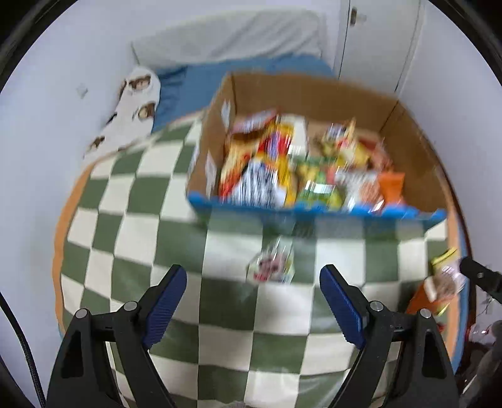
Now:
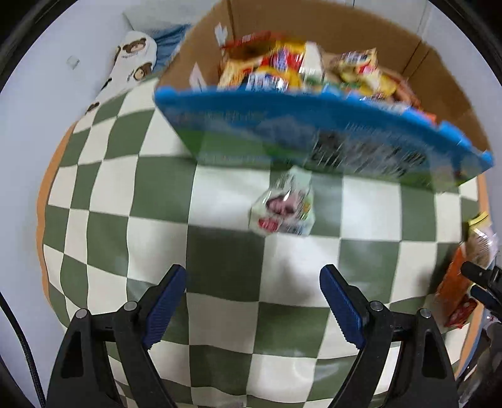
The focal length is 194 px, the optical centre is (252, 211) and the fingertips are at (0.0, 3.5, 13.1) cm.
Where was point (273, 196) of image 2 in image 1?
[264, 259]
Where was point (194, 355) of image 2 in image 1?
[202, 374]
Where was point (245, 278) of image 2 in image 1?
[244, 314]
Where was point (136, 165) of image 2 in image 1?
[157, 226]
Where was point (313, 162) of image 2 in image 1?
[295, 232]
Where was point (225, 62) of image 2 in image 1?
[229, 143]
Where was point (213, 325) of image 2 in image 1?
[217, 349]
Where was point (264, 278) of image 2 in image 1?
[258, 313]
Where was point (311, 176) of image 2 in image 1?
[292, 242]
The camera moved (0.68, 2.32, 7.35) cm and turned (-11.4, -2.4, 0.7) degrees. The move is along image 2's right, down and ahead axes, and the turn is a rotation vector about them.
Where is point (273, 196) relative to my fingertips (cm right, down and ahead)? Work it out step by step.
Same point in image 1: (264, 259)
Lens distortion: too large to triangulate
Depth ≈ 17.2 cm
Right of the camera = (x - centre x) · depth / focal length = (273 - 252) · 17.2 / 194 = 1.9 cm
Down from the camera = (y - centre y) · depth / focal length = (196 - 211) · 17.2 / 194 = -1.3 cm
From the fingertips = (right, down, depth) - fingertips = (1.9, -1.3, 17.2) - (0.0, 3.5, 13.1) = (1.9, -4.8, 4.1) cm
Between the fingers? no
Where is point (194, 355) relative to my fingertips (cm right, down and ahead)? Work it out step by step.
Same point in image 1: (202, 374)
Lens distortion: too large to triangulate
Depth ≈ 17.4 cm
Right of the camera ≈ -6.9 cm
Down from the camera ≈ 17.0 cm
From the fingertips = (right, down, depth) - fingertips = (-6.9, 17.0, 17.4) - (0.0, 3.5, 13.1) = (-6.9, 13.5, 4.3) cm
Between the fingers? no
